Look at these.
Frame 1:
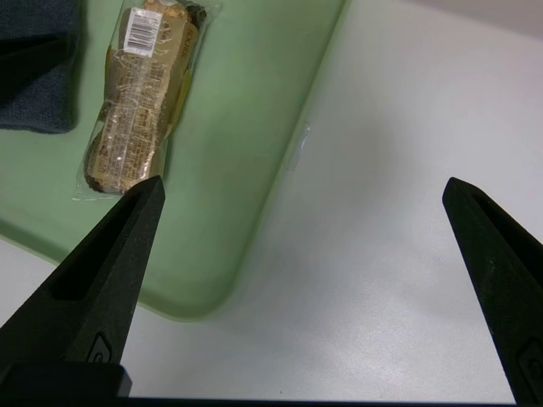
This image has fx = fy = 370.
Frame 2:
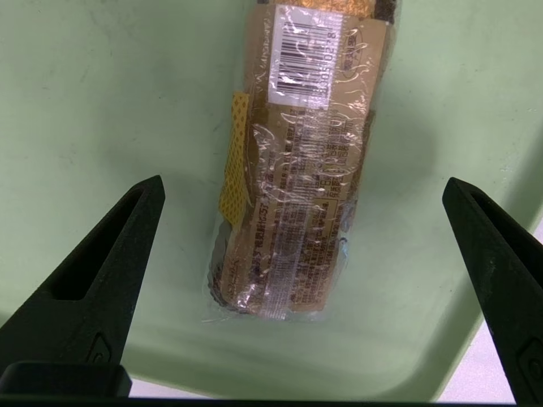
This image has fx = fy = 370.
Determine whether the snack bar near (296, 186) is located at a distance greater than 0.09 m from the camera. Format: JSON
{"result": true}
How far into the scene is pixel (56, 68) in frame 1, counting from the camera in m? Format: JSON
{"result_m": 0.218}
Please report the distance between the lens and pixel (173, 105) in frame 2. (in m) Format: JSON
{"result_m": 0.137}
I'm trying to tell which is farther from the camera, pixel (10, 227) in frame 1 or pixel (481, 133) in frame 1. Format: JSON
{"result": "pixel (10, 227) in frame 1"}
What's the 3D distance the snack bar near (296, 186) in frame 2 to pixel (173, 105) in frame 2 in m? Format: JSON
{"result_m": 0.060}
